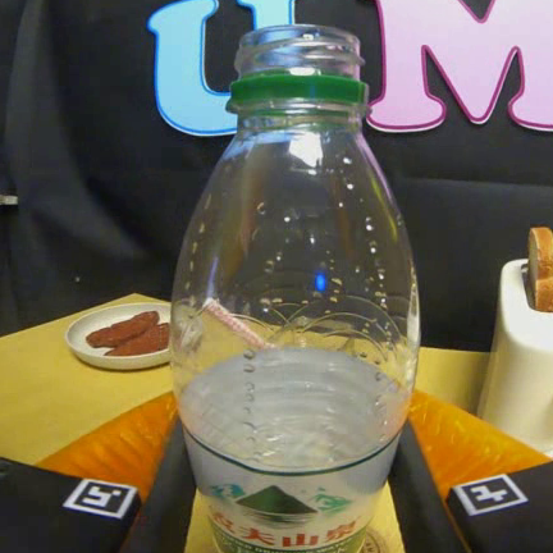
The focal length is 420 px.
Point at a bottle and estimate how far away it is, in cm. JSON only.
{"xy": [292, 292], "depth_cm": 8.6}
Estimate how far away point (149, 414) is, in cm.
11.3
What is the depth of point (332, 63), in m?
0.092
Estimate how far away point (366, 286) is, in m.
0.089
